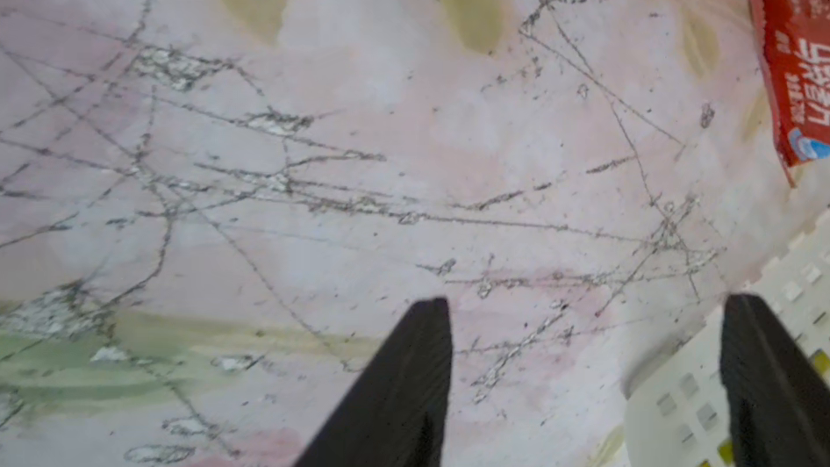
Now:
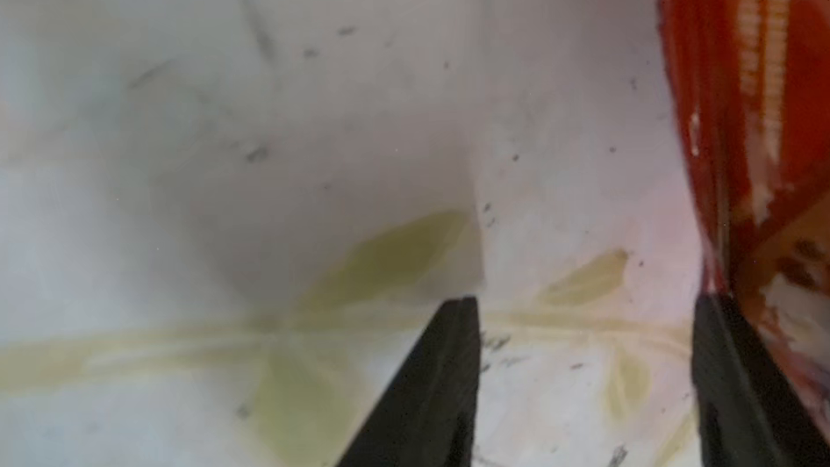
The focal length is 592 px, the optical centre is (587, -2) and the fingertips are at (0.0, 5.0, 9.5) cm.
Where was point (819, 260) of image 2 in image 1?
out of view
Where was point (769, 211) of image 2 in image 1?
out of view
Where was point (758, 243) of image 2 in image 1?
out of view
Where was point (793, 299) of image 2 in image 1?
out of view
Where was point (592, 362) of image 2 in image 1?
[665, 14]
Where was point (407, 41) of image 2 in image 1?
out of view
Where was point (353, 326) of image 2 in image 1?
out of view
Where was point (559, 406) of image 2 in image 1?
[647, 49]
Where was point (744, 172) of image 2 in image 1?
out of view
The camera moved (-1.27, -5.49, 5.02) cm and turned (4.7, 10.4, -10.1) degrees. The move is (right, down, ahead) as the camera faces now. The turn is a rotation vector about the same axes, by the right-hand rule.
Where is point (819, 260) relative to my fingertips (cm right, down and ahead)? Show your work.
Match in image 1: out of view, so can't triangulate
Depth by eye ≈ 7.7 cm
Right of the camera ≈ 3.1 cm
Down from the camera ≈ 3.2 cm
From the fingertips = (right, down, depth) - fingertips = (3.1, 3.2, 7.7) - (0.0, 5.0, 9.5) = (3.1, -1.8, -1.8) cm
Between the fingers? no
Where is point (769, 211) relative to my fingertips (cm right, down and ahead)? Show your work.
Match in image 1: out of view, so can't triangulate
Depth by eye ≈ 7.7 cm
Right of the camera ≈ 2.4 cm
Down from the camera ≈ 2.6 cm
From the fingertips = (right, down, depth) - fingertips = (2.4, 2.6, 7.7) - (0.0, 5.0, 9.5) = (2.4, -2.4, -1.8) cm
Between the fingers? no
